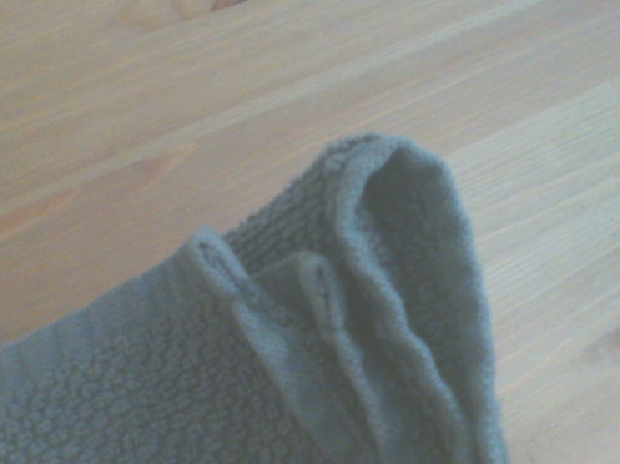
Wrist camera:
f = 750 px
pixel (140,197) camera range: 27.6 cm
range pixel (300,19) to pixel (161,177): 9.1 cm
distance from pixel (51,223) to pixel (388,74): 14.8 cm
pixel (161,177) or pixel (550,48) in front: Pixel (161,177)
